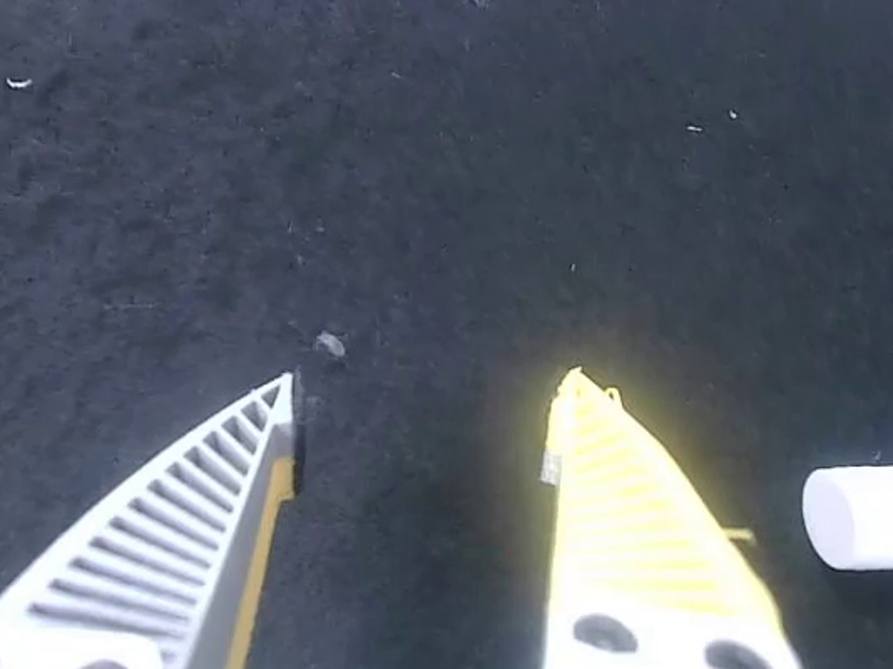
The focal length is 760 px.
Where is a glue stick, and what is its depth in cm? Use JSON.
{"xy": [868, 514], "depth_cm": 14.7}
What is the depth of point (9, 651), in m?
0.07
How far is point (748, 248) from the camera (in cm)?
19.3
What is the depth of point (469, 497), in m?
0.17
